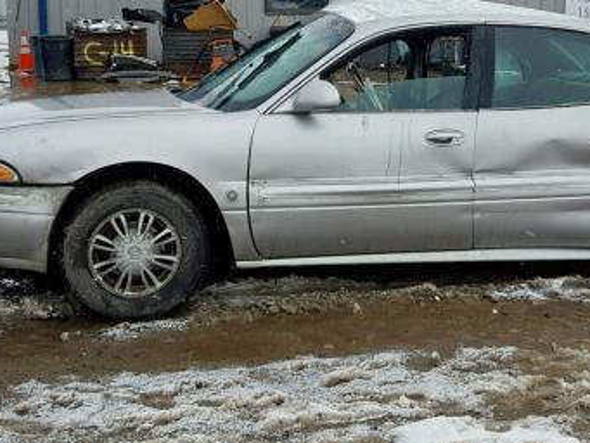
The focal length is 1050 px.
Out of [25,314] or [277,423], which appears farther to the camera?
[25,314]

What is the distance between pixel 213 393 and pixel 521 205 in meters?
1.95

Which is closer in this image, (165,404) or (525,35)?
(165,404)

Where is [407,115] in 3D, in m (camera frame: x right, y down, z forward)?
(0.56, -0.53, 5.16)

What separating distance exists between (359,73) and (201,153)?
0.92m

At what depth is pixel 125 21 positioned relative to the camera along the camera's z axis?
15.7m

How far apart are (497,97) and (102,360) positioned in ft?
7.60

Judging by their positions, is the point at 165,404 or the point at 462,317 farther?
the point at 462,317

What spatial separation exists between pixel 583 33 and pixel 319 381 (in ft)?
8.15

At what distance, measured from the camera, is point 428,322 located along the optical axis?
4936 millimetres

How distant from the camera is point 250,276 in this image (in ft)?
18.7

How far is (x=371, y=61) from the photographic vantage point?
527 centimetres

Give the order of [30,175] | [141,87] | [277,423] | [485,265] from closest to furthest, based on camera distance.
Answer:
[277,423] < [30,175] < [485,265] < [141,87]

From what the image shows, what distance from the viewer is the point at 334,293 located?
5377 millimetres

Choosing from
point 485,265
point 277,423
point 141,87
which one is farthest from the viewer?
point 141,87

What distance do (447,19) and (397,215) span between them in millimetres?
1099

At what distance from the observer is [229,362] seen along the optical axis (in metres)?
4.47

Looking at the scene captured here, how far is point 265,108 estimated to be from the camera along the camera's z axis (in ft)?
16.6

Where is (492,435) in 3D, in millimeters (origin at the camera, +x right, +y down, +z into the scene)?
(685, 742, 3639)

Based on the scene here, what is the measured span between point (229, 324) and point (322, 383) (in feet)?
2.79

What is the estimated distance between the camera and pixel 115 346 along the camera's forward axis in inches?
184

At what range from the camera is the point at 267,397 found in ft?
13.3

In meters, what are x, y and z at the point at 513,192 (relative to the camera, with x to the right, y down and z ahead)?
(1.09, -0.14, 5.18)
